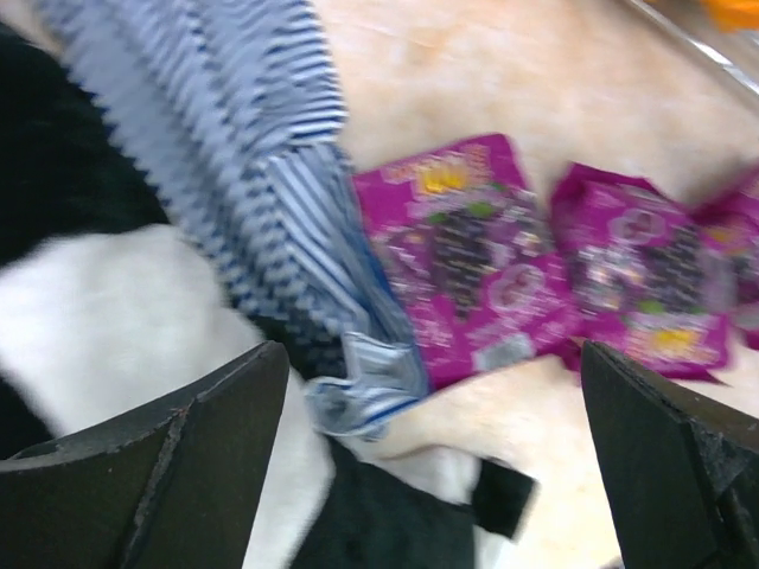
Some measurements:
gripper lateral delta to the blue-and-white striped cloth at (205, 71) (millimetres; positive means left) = 146
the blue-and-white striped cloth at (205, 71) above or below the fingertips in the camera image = above
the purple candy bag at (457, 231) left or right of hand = right
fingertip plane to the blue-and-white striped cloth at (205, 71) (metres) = 0.23
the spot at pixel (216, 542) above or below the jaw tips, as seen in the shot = below
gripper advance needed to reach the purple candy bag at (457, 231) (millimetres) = 172
